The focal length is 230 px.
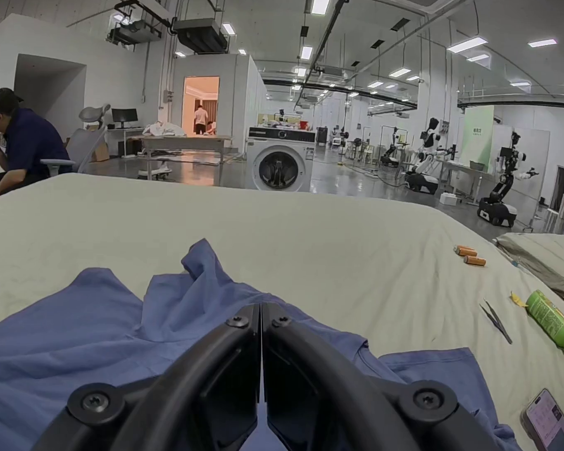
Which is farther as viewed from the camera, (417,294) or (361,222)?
(361,222)

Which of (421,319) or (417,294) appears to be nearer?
(421,319)

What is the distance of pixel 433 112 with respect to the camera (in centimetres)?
534.6

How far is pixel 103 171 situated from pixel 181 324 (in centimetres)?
484.4

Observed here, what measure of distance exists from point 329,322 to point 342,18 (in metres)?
9.03

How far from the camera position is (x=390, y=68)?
21.925 feet

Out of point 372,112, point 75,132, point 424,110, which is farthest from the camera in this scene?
point 372,112

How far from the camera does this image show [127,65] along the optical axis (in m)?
4.43

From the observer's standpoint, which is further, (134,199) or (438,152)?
(438,152)

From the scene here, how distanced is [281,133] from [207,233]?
158.2cm

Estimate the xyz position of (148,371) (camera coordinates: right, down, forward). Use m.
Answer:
(-0.150, 0.175, 0.210)

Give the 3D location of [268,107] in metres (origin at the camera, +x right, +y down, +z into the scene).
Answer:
(-0.423, -4.137, 7.526)

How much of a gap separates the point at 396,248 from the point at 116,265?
0.65m

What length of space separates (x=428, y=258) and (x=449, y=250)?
0.13 meters

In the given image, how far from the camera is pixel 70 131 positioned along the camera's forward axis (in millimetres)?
3694

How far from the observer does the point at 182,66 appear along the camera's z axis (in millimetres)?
5564

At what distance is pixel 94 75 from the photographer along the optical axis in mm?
3469

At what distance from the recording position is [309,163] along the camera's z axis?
6.576ft

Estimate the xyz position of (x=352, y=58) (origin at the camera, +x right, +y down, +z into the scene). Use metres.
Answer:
(2.780, -6.144, 7.057)

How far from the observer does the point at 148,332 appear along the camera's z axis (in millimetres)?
261

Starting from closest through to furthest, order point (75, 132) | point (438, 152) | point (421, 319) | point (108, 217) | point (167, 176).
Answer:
point (421, 319), point (108, 217), point (75, 132), point (167, 176), point (438, 152)

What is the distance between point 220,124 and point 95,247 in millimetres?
6809

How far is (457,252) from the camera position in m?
0.57
